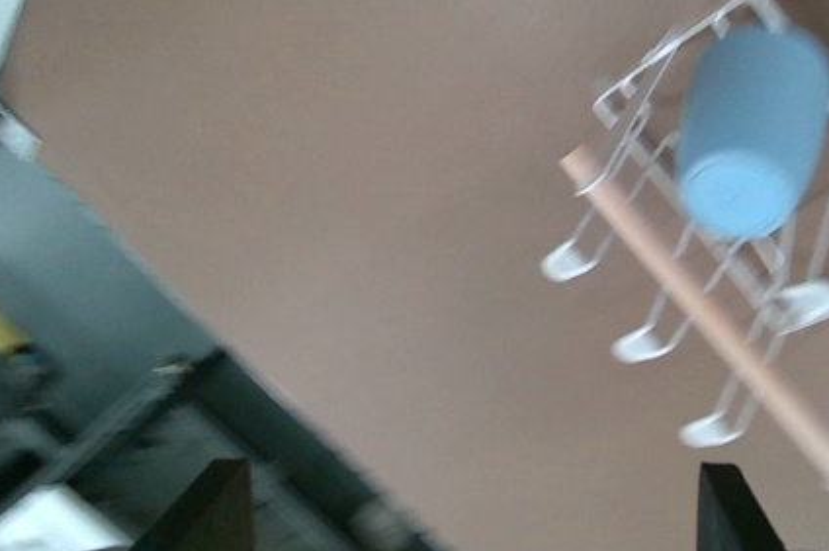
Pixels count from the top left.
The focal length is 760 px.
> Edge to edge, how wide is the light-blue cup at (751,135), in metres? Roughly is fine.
0.07
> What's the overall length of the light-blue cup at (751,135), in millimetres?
107
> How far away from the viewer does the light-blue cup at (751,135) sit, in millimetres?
342
